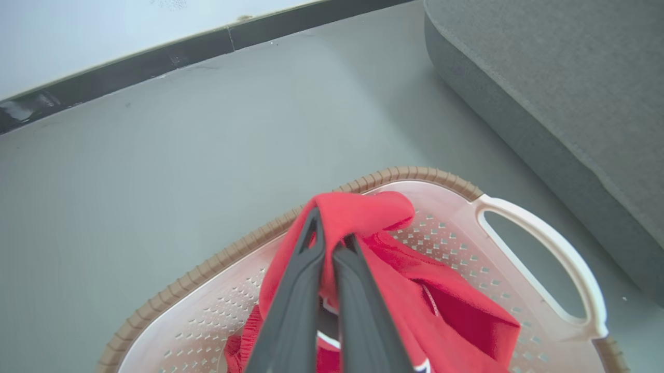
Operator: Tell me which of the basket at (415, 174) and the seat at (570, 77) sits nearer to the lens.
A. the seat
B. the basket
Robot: B
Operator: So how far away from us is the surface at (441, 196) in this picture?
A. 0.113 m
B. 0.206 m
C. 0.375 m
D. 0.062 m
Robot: B
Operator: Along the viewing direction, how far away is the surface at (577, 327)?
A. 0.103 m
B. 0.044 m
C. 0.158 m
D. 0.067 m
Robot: C
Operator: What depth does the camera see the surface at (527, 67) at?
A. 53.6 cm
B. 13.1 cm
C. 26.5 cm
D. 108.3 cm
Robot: C
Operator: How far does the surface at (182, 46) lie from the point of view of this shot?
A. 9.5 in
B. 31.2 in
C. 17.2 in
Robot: C
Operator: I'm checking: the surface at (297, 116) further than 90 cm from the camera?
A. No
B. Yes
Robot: A
